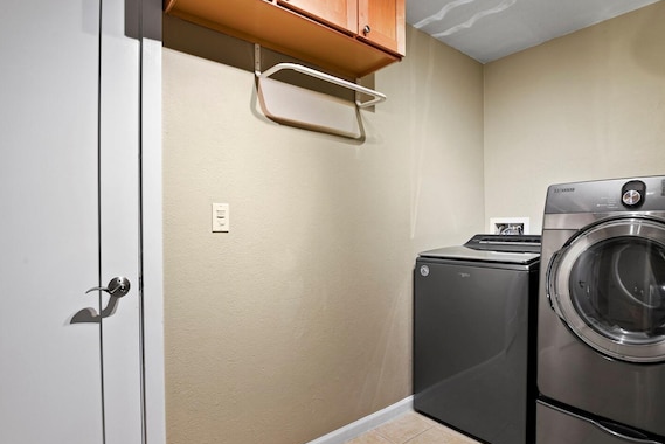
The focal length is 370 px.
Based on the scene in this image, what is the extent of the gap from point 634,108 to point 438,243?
1.37 metres

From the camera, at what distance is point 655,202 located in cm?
139

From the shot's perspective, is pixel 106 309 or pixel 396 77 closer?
pixel 106 309

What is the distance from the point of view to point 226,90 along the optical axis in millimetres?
1576

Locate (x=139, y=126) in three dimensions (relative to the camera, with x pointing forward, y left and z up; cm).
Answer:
(138, 70, 35)

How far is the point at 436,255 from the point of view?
2.15m

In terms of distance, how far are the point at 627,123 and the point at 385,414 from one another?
2.24m

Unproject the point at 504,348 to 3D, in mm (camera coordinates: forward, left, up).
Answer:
(1797, -871, -642)

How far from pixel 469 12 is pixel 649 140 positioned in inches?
50.1

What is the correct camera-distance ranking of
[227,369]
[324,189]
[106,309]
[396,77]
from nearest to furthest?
[106,309], [227,369], [324,189], [396,77]

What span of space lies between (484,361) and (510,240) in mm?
841

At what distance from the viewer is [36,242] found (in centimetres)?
121

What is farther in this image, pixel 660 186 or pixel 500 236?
pixel 500 236

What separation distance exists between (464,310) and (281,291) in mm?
1010

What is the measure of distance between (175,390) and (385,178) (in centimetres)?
148

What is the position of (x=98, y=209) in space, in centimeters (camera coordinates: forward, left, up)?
(131, 81, 4)

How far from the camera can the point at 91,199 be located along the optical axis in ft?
4.26

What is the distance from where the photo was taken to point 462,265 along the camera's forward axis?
1.99m

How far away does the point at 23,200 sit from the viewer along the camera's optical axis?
3.93 feet

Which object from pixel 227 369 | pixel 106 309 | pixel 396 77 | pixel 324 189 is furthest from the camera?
pixel 396 77

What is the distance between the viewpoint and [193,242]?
1485mm

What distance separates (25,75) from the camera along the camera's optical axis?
3.95ft

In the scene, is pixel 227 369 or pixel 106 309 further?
pixel 227 369
